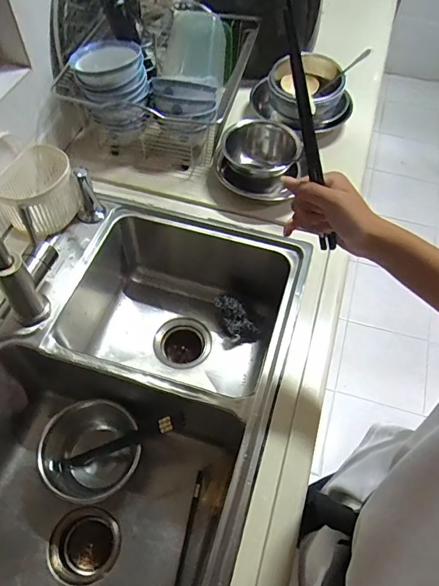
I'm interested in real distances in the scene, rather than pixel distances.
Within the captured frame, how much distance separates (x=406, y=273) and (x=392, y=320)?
1302 mm

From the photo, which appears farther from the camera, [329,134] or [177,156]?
[329,134]

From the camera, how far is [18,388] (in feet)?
2.226

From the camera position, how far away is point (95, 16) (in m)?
0.834

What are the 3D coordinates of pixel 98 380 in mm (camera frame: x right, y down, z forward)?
(-187, 136, 629)

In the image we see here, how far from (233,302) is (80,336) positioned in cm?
30.2

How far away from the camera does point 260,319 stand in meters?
0.815

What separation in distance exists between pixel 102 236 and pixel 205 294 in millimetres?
233

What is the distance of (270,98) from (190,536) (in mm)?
845

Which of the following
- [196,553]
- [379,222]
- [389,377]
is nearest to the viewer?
[379,222]

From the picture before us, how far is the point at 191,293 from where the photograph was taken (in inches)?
34.11

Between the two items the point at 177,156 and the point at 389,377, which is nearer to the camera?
the point at 177,156

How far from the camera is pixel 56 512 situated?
25.13 inches

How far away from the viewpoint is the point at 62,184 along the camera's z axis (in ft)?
2.354

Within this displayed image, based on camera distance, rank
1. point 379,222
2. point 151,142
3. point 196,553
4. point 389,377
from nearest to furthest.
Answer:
point 379,222
point 196,553
point 151,142
point 389,377

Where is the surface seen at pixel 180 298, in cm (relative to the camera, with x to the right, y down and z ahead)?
(-8.3, 1.5, 87.7)

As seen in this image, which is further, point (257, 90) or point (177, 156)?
point (257, 90)

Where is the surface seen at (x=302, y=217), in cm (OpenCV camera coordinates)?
(9.0, -8.0, 46.8)

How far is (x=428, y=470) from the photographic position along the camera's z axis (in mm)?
247

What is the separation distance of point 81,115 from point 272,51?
0.513m

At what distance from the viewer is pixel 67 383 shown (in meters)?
0.690

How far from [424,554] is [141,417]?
1.665 ft

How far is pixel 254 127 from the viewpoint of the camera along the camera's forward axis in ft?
2.593
